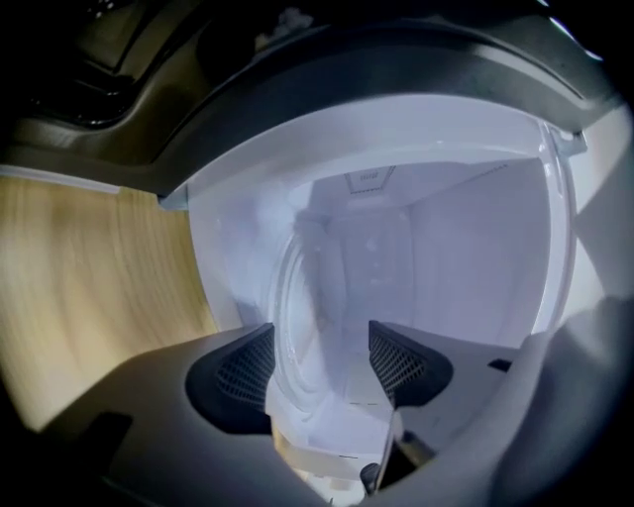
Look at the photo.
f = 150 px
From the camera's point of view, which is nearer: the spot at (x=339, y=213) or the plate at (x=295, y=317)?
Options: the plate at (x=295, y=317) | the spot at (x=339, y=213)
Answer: the plate at (x=295, y=317)
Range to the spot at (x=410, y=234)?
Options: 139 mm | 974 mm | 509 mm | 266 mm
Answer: 266 mm
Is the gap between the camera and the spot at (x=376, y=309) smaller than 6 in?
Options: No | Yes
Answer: No
